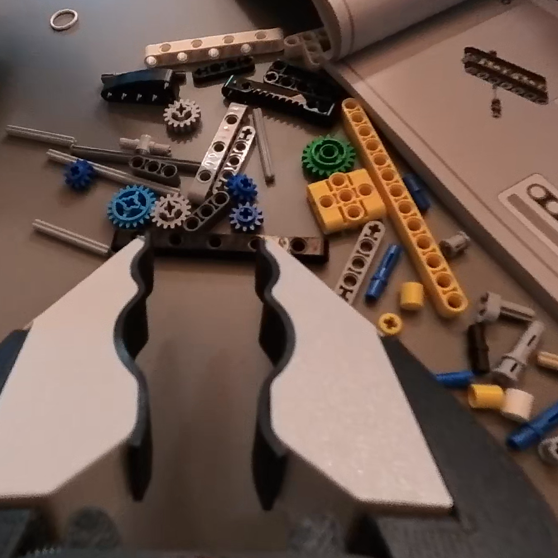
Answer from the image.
### the depth at the spot at pixel [318, 463]? (Unit: metres)
0.069

### how far past the spot at pixel [305, 349] is the spot at pixel [298, 273], depth-wise
(Unit: metres)
0.024

### Work out how far the spot at pixel [305, 349] is from the spot at pixel [117, 121]. (Unit: metres)
0.174

### Find the real distance, not the image one, between the spot at pixel [318, 463] and the spot at pixel [534, 458]. (Unit: metres)
0.113

### How far would I have to move to get from the spot at pixel [467, 447] to the spot at pixel [479, 18] in a straight line? (Unit: metres)
0.217

### Depth of the spot at pixel [534, 458] from the viewer? (Unit: metres)
0.153

